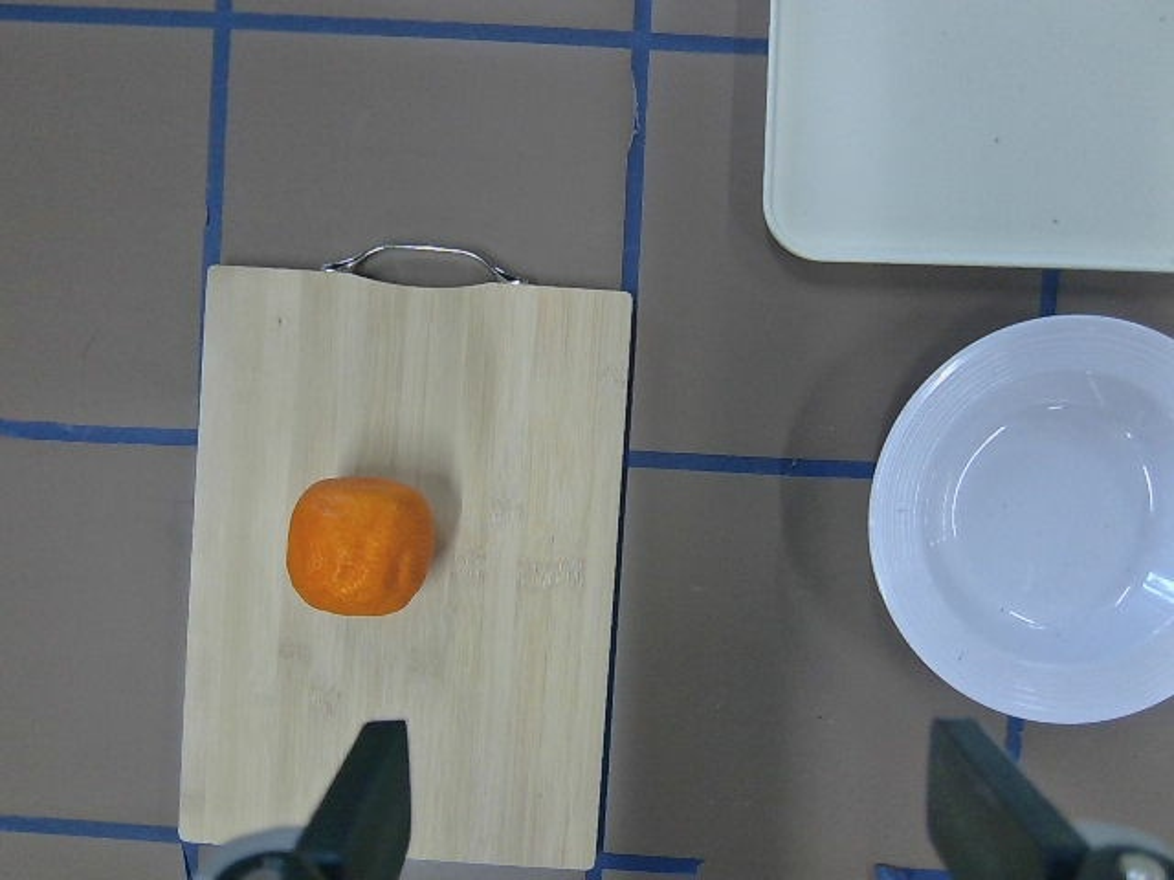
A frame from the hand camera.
grip width for the orange - 0.073 metres
range the bamboo cutting board near [479, 395] to the orange near [360, 545] - 0.115 metres
farther from camera (the orange vs the bamboo cutting board) - the bamboo cutting board
